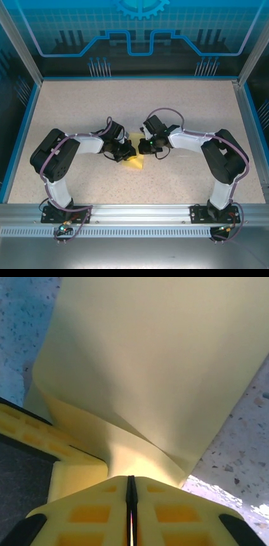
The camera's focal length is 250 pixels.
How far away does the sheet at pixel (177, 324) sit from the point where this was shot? Somewhere near 0.10 metres.
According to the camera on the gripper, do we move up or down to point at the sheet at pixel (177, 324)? Direction: up.
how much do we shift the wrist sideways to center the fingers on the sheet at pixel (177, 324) Something like 0.02 metres right.
